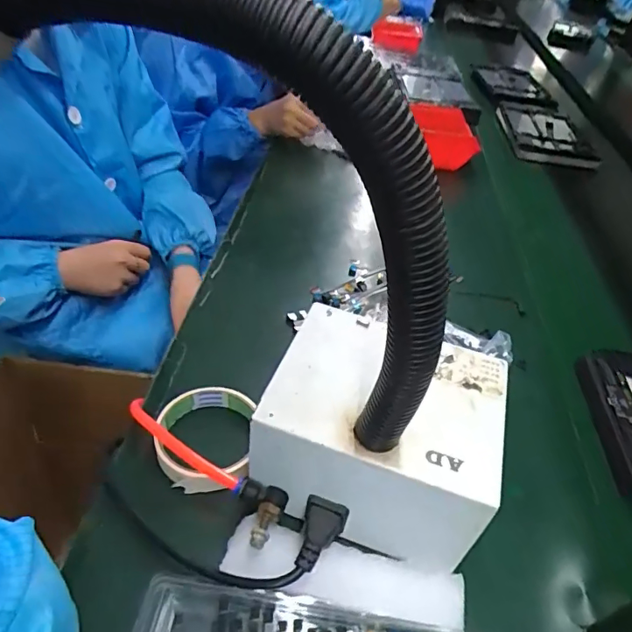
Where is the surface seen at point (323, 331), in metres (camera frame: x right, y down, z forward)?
(0.006, 0.012, 0.374)

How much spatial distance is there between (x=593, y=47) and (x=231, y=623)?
5.855ft

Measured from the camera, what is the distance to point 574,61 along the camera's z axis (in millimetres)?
1556

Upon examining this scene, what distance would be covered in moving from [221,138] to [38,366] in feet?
1.524

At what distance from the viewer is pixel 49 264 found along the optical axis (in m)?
0.597

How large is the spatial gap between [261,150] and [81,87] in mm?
324

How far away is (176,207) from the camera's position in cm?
72.2

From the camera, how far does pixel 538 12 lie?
81.20 inches

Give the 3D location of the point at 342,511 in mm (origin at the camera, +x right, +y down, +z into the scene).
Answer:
(18, 132, 334)

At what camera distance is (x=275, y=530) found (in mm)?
349

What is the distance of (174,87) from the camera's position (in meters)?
0.825

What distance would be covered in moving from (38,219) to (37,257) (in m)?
0.046

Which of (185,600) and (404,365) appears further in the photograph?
(185,600)

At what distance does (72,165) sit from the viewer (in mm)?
590

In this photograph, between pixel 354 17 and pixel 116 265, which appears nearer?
pixel 116 265

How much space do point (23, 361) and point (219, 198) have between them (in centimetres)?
46.8

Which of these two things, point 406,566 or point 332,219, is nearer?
point 406,566

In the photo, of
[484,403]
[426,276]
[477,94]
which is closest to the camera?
[426,276]

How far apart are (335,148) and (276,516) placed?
0.653 metres

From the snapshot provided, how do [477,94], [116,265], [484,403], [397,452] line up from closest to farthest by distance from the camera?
1. [397,452]
2. [484,403]
3. [116,265]
4. [477,94]

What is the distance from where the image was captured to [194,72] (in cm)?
80.3

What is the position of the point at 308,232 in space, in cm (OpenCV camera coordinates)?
(-1.0, -10.8, 63.8)

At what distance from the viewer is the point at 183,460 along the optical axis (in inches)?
14.39
